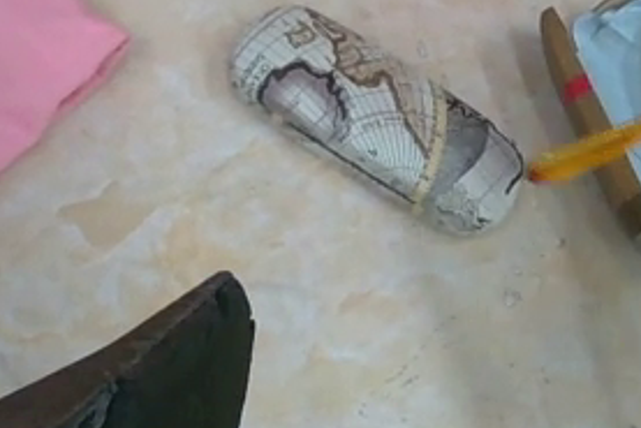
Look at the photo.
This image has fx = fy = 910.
* **width of the map-print case at (376, 116):** 6.0 centimeters
* **the map-print case at (376, 116) end-to-end length:** 15.4 centimeters
* **the map-print case at (376, 116) distance from the desk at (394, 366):** 12.0 centimeters
* **distance camera to the open case at (561, 65):** 46.4 centimeters
